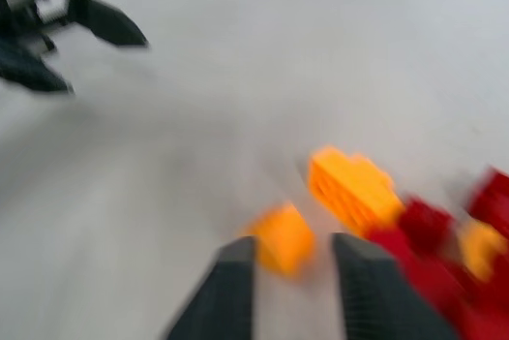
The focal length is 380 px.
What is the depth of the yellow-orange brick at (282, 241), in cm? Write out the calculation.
Real size ≈ 3.4 cm
Opposite edges: (263, 215), (300, 267)
Size in pixels = √((300 − 263)² + (267 − 215)²) = 64 px
Distance = focal length × real size / size in pixels = 380 × 3.4 / 64 = 20.2 cm
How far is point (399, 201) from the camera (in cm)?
20.2
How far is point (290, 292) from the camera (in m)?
0.196
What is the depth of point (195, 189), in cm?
24.4
